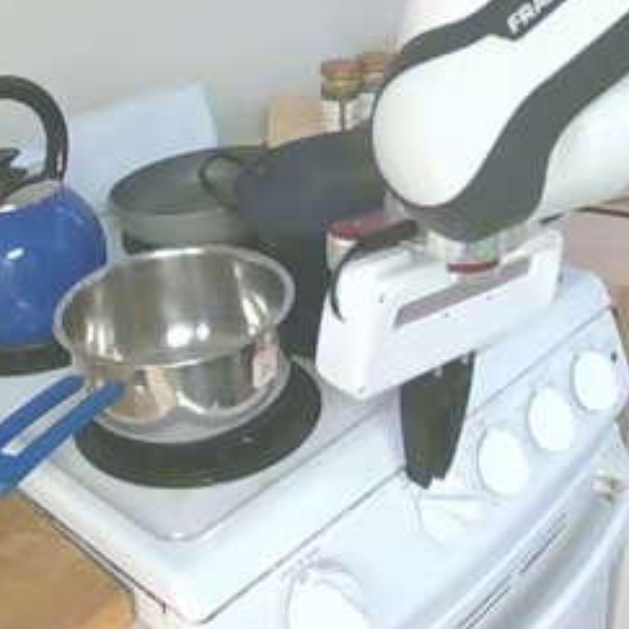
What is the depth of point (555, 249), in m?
0.670
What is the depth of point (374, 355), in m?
0.582
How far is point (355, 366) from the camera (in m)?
0.576
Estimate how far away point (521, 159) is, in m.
0.435
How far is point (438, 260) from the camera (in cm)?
60.2
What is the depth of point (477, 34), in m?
0.440
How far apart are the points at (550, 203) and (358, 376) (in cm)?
16.6
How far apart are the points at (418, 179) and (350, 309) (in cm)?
13.4
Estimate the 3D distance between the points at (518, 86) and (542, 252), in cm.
27.2
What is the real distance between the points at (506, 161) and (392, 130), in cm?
5.8
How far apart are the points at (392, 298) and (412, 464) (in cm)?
15.9
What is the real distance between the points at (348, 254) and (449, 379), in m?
0.139
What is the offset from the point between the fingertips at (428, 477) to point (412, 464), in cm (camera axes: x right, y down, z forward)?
-1.2, -1.0, -0.6
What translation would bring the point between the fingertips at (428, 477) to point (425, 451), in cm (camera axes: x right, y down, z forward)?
-0.6, -2.3, -2.1
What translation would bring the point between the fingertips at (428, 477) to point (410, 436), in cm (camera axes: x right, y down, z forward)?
-1.5, -3.2, -1.4
